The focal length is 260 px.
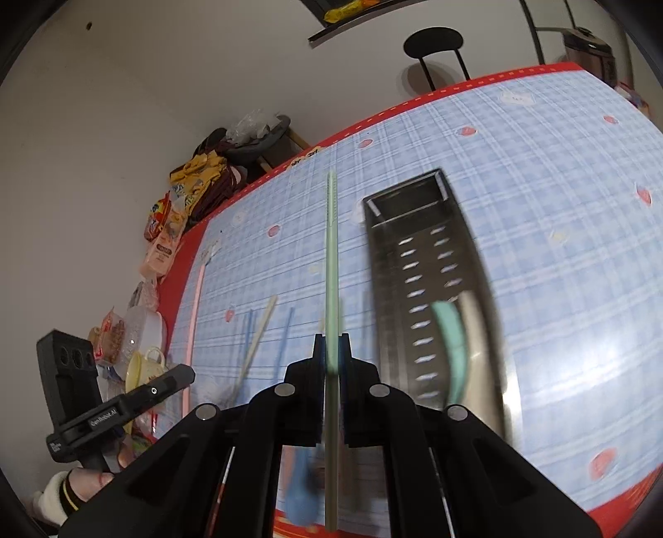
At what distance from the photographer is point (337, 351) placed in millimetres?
116

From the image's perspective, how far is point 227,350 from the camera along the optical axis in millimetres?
359

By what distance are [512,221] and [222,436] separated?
27.7 cm

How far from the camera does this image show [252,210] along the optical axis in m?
0.53

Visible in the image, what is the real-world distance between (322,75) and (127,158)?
3.071 feet

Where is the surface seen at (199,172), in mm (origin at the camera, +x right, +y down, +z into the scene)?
(-549, -435, 912)

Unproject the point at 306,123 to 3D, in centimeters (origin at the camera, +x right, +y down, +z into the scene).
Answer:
(-12.1, -76.0, 111.4)

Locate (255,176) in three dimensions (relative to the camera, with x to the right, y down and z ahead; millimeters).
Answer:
(-335, -446, 1056)

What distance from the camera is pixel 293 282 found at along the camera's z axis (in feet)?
1.12

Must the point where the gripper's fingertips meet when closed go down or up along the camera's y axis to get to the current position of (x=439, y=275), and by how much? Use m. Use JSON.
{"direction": "up", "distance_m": 0.037}

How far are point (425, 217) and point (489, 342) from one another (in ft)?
0.53

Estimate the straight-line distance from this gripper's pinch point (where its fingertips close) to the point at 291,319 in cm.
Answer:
19.1

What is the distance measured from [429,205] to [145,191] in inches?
42.09

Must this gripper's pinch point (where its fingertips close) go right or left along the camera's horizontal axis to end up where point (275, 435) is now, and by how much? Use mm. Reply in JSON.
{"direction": "left", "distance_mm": 17}

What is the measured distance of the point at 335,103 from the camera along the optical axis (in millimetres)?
1020

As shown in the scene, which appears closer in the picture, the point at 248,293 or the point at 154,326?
the point at 248,293

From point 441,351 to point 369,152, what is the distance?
1.090ft

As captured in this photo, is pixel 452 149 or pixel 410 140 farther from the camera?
pixel 410 140

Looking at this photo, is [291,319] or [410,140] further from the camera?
[410,140]

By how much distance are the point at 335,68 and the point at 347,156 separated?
0.84 meters

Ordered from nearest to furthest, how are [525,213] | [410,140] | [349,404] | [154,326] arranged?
[349,404]
[525,213]
[410,140]
[154,326]

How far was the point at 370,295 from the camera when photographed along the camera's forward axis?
0.27 m

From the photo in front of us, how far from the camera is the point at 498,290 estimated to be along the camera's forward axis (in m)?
0.19

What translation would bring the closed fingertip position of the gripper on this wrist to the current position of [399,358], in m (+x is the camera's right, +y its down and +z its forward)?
(0.061, 0.038, 0.084)

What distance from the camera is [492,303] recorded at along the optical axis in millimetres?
152

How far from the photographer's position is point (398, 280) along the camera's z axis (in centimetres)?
25.1

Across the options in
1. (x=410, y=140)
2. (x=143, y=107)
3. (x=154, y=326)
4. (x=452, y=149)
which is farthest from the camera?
(x=143, y=107)
